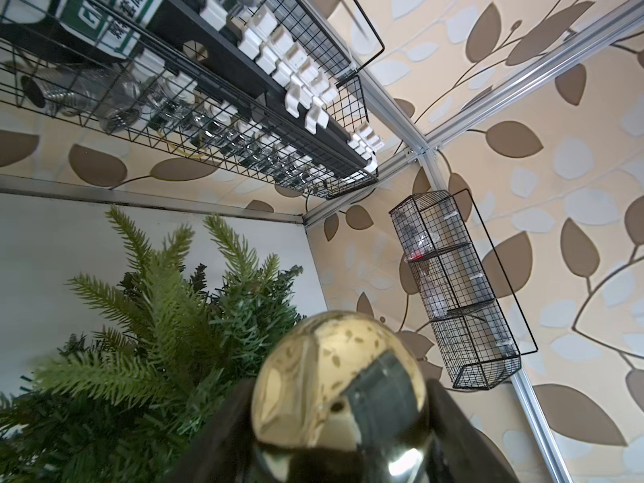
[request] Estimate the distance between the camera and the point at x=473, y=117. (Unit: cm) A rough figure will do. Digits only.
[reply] 59
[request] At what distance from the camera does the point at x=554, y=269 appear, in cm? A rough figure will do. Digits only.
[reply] 52
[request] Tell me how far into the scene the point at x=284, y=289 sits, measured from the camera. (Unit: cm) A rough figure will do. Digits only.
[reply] 19
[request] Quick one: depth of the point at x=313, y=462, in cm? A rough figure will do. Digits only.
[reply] 7
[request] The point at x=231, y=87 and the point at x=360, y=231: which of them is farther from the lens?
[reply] point at x=360, y=231
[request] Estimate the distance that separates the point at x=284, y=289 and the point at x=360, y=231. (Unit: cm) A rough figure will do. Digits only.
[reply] 64
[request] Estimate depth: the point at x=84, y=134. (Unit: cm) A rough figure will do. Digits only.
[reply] 39
